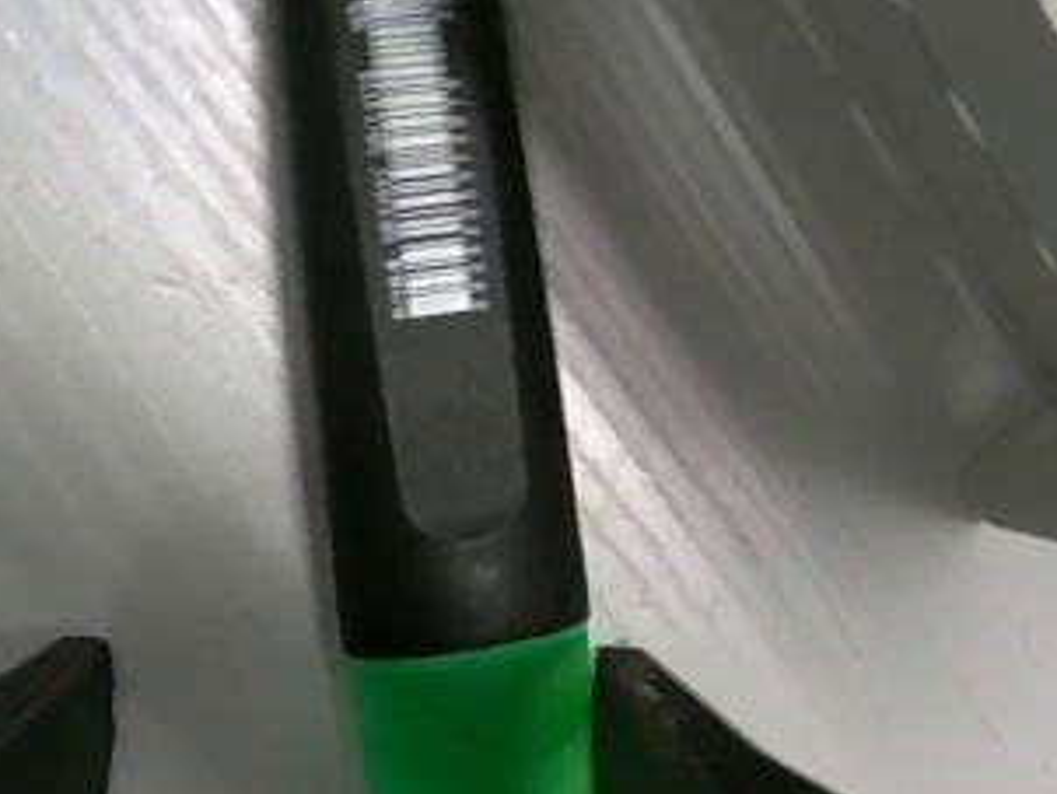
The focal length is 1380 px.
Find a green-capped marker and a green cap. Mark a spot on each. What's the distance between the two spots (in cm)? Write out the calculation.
Green-capped marker: pixel (463, 603), depth ≈ 14.4 cm
Green cap: pixel (470, 736), depth ≈ 14.7 cm
Difference in the image plane ≈ 1.4 cm
Depth difference = 14.7 - 14.4 = 0.3 cm
Total distance = sqrt(difference in the image plane^2 + depth difference^2) = sqrt(1.4^2 + 0.3^2) = 1.4 cm
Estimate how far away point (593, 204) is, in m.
0.156
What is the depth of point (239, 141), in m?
0.147
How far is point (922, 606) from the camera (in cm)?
17.2
